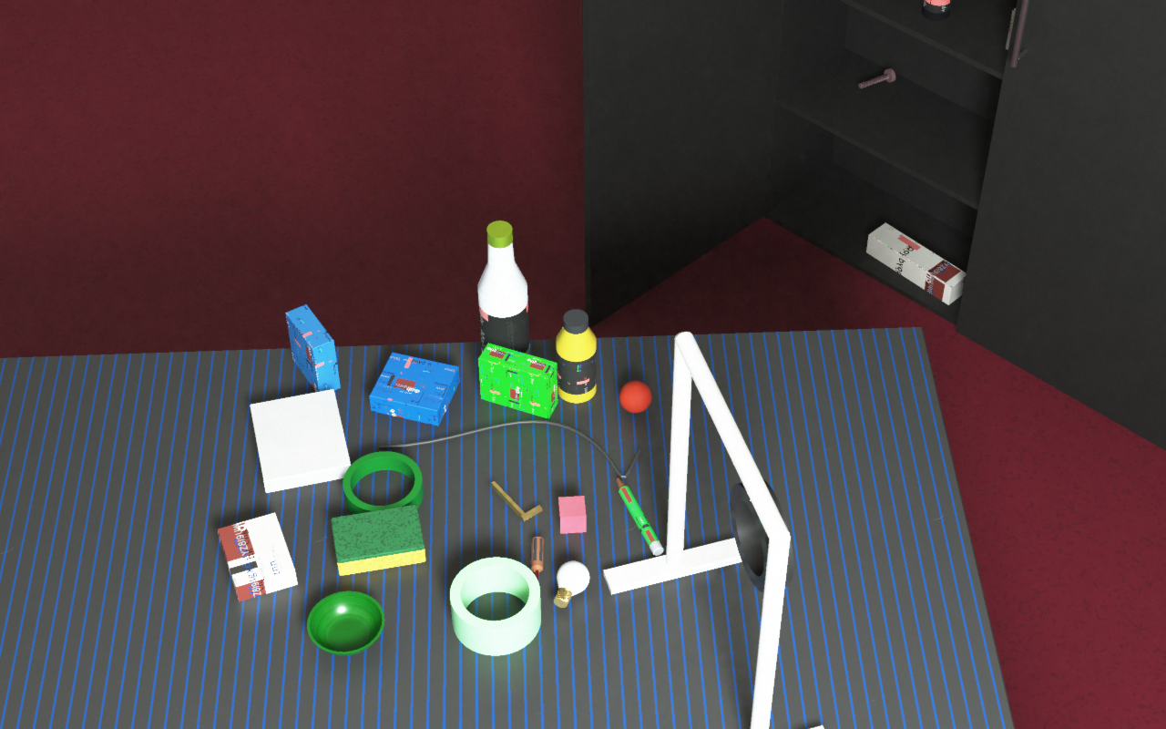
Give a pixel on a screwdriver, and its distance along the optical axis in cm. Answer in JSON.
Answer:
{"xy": [537, 555], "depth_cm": 219.7}

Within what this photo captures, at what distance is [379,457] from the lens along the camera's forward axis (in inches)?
90.17

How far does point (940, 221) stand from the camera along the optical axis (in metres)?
3.527

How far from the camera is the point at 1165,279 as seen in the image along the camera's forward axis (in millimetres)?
2944

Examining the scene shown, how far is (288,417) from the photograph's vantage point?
7.667 ft

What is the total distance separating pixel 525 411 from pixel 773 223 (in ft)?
4.221

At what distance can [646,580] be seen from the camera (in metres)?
2.176

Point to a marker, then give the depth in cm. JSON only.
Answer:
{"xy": [639, 518], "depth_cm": 223.5}

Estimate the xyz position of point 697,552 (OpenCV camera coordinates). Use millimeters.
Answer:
(131, 215, 2202)

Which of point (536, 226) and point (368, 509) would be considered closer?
point (368, 509)

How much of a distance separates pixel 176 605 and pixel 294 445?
0.817 feet

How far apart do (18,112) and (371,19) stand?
0.734 metres

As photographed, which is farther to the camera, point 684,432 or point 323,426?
point 323,426

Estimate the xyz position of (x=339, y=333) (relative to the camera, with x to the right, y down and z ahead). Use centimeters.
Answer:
(-42.4, -5.3, 335.1)

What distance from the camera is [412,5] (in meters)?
4.021

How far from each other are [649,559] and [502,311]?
0.354m

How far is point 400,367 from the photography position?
2386mm

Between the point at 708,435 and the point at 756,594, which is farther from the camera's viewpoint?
the point at 708,435

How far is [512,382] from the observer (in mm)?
2340
